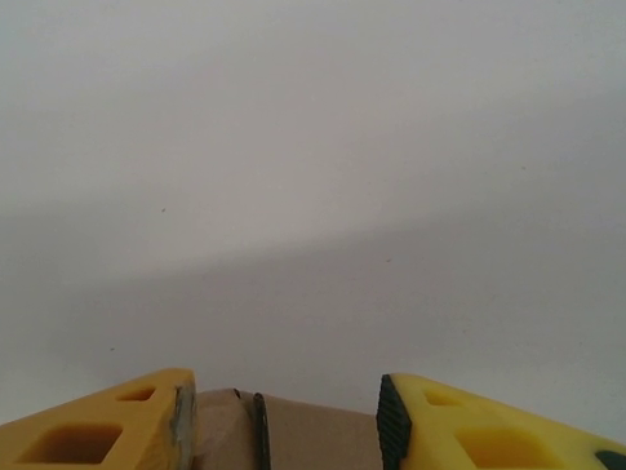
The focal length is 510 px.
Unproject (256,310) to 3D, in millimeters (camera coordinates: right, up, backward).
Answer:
(-26, -35, -234)

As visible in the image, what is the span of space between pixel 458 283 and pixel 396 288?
25 mm

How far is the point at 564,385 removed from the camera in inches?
6.98

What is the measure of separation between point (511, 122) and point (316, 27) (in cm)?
12.0

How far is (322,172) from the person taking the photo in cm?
24.2

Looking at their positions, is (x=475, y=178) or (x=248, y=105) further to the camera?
(x=248, y=105)

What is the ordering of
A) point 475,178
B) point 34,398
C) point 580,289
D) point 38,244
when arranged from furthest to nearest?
point 38,244, point 34,398, point 475,178, point 580,289

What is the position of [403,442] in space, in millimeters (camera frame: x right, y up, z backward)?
(14, -32, -80)

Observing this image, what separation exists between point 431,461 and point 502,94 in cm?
18.8

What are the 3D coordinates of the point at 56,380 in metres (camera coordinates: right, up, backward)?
(-0.140, -0.079, -0.270)

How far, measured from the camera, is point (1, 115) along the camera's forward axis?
0.375 m

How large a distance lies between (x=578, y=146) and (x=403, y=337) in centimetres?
10.1

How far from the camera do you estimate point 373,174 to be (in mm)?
231

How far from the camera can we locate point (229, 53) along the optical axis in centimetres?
29.3

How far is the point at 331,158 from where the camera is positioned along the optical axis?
0.796 feet

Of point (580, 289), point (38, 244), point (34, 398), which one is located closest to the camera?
point (580, 289)

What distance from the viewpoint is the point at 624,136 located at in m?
0.193

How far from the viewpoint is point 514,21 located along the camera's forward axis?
22.6 centimetres

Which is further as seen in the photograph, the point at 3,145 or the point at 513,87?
the point at 3,145

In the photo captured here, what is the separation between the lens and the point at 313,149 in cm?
24.8

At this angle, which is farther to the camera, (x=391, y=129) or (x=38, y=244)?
(x=38, y=244)

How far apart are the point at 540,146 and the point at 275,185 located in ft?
0.392

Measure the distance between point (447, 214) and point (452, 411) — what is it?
14.2 centimetres
